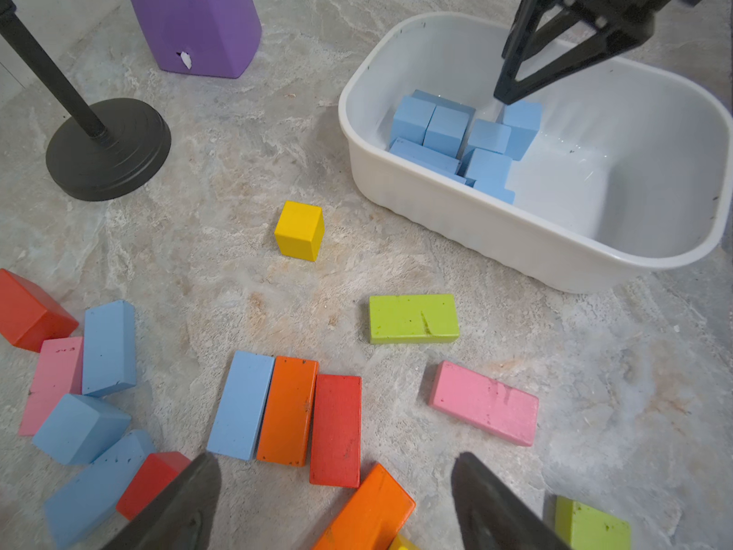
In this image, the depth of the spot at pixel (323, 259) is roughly 243 mm.
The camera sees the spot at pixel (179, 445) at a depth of 183 mm.
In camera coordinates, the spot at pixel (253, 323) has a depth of 219 mm.
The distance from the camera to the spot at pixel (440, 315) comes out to 213 mm.
